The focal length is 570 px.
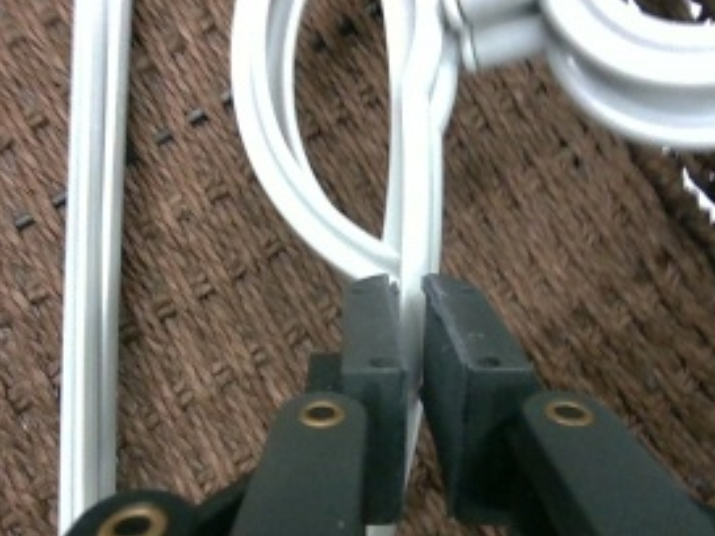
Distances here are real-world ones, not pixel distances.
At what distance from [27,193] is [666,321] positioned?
0.20m

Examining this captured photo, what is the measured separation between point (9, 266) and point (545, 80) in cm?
17.5

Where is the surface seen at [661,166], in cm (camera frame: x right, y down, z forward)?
(9.5, -3.2, 17.7)

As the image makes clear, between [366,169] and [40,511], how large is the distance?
5.40 inches

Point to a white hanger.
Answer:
(416, 166)

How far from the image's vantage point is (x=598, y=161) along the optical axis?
0.18 metres

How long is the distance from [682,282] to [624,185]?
35 mm

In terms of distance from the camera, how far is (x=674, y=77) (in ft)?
0.28

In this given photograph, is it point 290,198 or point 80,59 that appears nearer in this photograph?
point 290,198

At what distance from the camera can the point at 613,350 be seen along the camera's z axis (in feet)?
0.56

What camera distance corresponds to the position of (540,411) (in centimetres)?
6.4

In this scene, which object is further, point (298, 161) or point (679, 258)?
point (679, 258)

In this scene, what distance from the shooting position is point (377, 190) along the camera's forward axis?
0.18m

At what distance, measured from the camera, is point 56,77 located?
0.18m

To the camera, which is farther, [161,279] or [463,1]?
[161,279]

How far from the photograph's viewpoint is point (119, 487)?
0.530 feet

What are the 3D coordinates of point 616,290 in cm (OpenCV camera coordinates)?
(8.0, 0.7, 17.5)

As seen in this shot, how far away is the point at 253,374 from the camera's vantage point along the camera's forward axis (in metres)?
0.17
